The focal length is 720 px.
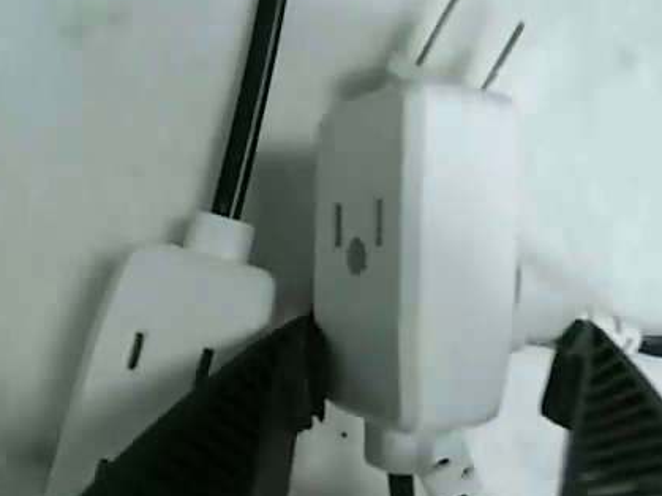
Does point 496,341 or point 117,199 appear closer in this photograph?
point 496,341

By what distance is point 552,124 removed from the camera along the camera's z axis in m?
0.15

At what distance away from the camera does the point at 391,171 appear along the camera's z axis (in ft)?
0.40

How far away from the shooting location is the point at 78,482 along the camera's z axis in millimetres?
146

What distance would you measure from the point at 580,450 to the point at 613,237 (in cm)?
7.0

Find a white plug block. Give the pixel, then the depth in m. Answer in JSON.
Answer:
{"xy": [417, 255], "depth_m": 0.118}

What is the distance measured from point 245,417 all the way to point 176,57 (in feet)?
0.27

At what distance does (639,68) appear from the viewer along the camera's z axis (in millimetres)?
149

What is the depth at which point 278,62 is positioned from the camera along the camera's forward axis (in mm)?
152

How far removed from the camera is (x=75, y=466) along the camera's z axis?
146mm

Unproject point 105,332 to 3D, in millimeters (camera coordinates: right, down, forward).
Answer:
(-44, 17, 144)

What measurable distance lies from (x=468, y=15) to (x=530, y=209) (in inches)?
1.70

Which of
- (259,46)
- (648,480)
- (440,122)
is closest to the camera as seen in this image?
(648,480)

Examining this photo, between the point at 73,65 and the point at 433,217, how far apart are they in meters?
0.09

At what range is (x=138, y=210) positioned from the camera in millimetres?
155

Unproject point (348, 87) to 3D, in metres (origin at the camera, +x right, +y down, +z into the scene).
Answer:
(0.004, -0.034, 0.152)

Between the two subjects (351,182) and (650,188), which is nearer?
(351,182)

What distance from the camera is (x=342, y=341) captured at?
133 millimetres
